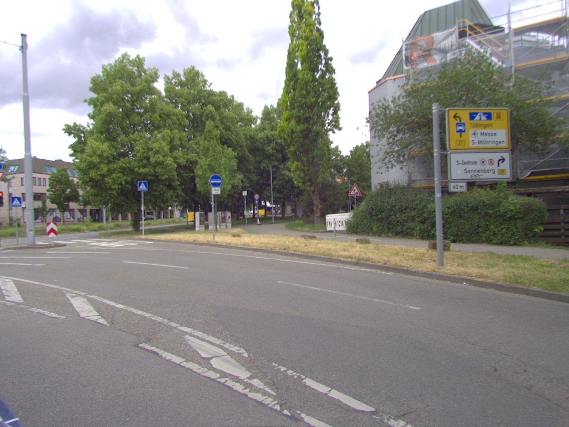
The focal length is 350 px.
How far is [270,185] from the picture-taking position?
4111cm

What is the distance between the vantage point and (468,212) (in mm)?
14983

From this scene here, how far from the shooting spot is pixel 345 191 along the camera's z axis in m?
27.5

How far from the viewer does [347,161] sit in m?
67.5

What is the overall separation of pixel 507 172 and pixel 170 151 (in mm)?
27726

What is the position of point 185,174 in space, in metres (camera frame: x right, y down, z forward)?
(-8.28, -3.15, 29.29)

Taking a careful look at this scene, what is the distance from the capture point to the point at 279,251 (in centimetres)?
1235

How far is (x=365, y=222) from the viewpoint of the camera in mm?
19595

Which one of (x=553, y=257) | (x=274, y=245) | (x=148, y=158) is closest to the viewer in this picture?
(x=553, y=257)

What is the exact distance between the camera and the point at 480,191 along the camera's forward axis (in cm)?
1498

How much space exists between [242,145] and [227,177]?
14866 mm

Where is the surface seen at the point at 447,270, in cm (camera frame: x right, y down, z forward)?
(359, 124, 807)

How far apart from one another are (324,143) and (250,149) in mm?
18577

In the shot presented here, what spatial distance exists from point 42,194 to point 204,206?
2400 inches

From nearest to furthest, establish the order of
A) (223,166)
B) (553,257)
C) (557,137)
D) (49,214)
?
(553,257) → (557,137) → (223,166) → (49,214)

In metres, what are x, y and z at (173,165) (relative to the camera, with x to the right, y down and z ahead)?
(-8.23, -3.41, 25.68)

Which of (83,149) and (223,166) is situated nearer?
(223,166)

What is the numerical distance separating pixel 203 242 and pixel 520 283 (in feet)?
40.8

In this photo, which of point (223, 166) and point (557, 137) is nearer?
point (557, 137)

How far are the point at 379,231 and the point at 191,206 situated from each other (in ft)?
72.4

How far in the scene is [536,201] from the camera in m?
13.9

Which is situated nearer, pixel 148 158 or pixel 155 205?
pixel 148 158

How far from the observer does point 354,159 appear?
6617 cm
